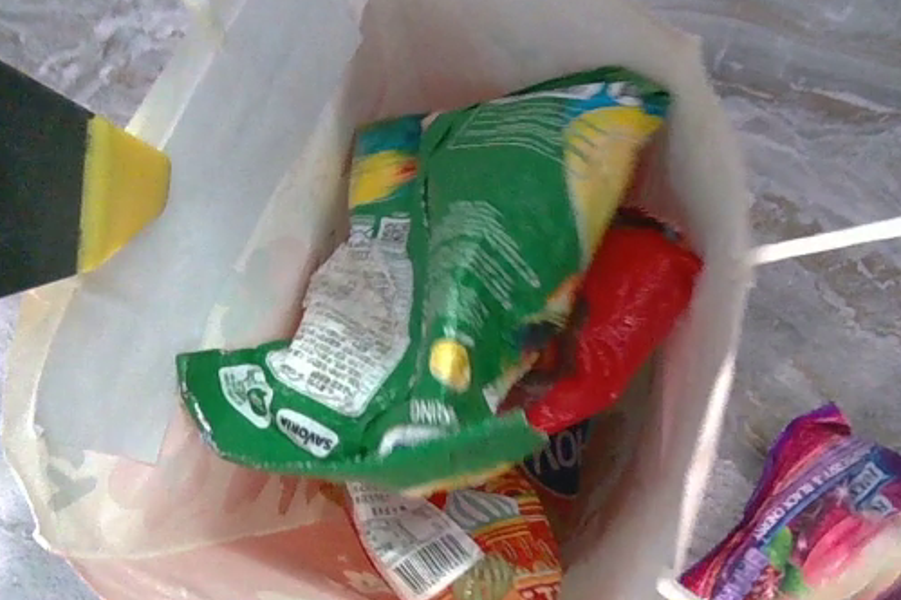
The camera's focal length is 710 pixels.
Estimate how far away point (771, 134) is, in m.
0.436
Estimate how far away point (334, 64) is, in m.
0.224
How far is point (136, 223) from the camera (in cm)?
17.3
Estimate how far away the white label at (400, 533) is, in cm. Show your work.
Real size: about 2.4 cm
Edges: (373, 556), (433, 507)
Apparent size = sqrt((433 - 373)^2 + (556 - 507)^2) = 77 px
Distance from the camera = focal length * real size / apparent size = 710 * 2.4 / 77 = 22.1 cm
